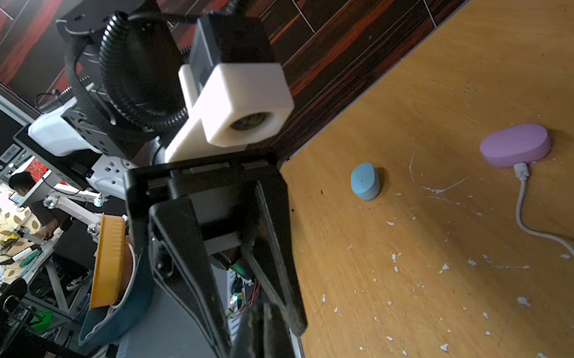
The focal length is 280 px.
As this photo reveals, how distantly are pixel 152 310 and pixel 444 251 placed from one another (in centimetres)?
64.8

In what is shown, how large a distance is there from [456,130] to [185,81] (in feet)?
1.408

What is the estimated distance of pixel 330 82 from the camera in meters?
0.719

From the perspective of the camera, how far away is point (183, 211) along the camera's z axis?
0.151m

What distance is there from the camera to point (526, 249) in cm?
31.0

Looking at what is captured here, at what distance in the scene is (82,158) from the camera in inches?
15.12

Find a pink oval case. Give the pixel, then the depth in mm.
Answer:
(515, 146), 350 mm

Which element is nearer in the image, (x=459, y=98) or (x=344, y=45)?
(x=459, y=98)

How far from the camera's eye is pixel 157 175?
0.162 m

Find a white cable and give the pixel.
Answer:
[520, 204]

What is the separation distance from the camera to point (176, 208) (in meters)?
0.149

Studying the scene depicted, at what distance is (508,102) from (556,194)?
0.152m

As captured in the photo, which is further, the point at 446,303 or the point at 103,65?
the point at 446,303

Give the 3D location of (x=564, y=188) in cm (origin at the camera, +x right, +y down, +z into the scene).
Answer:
(27.4, 0.8, 32.1)

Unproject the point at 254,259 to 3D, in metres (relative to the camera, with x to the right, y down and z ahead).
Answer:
(-0.023, 0.050, 0.191)

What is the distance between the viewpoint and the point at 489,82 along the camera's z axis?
45.8 centimetres

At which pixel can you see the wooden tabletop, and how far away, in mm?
(499, 43), 490 mm

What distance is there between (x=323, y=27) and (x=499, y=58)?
1.100 feet

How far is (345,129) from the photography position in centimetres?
62.2

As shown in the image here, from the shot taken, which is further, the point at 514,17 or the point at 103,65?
the point at 514,17

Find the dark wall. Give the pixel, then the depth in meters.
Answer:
(345, 20), 0.649 meters

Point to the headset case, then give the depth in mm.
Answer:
[364, 181], 466 mm
